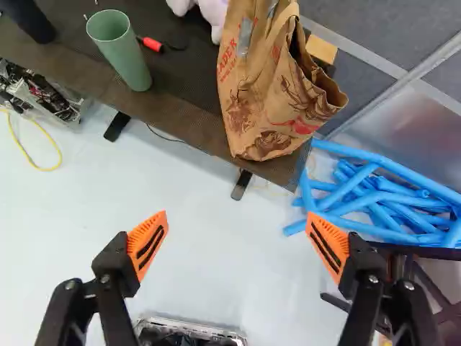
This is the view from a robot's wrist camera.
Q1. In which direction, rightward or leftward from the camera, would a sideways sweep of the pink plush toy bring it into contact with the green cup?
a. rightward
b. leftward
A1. b

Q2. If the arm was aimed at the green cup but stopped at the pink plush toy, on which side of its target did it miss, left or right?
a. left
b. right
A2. b

